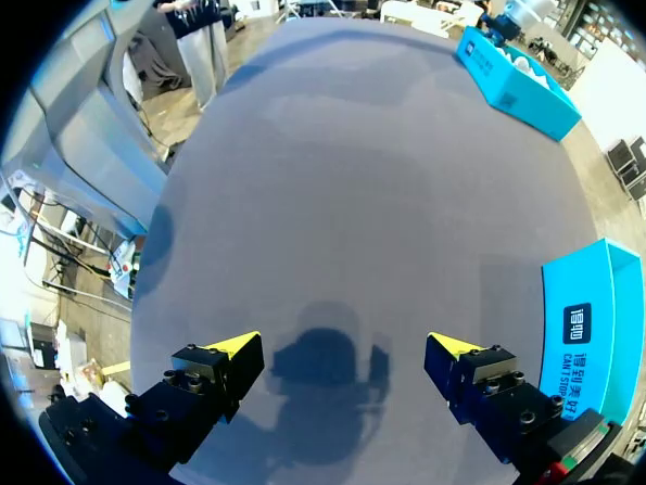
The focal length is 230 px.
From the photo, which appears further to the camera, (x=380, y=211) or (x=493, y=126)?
(x=493, y=126)

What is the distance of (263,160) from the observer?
0.32 m

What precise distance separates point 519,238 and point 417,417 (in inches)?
11.94

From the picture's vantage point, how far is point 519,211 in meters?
0.28

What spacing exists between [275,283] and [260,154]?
0.20m

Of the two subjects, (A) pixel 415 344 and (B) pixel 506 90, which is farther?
(B) pixel 506 90

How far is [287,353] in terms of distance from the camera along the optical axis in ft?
0.76

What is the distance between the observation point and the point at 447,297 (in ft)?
0.79

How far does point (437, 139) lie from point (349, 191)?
19.5 cm

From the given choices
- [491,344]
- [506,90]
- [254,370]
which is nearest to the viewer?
[254,370]

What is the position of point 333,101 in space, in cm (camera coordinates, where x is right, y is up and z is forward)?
(1.4, 26.0, 36.3)

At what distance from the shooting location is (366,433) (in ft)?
0.63

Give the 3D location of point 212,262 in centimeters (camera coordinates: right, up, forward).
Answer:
(-14.3, -2.3, 27.0)

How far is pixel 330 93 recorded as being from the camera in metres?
0.37

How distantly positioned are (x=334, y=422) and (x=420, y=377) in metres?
0.11

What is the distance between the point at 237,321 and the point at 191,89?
258.1 centimetres

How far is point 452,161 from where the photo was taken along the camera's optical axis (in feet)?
1.02

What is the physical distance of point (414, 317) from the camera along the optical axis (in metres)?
0.24

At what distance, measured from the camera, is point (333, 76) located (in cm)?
39.8

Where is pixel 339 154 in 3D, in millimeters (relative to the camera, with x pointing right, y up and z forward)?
(22, 129, 317)

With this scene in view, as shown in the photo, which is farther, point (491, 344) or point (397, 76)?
point (397, 76)

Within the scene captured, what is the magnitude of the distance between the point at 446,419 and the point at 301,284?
253 mm

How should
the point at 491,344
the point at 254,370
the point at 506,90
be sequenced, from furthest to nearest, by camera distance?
the point at 506,90
the point at 491,344
the point at 254,370
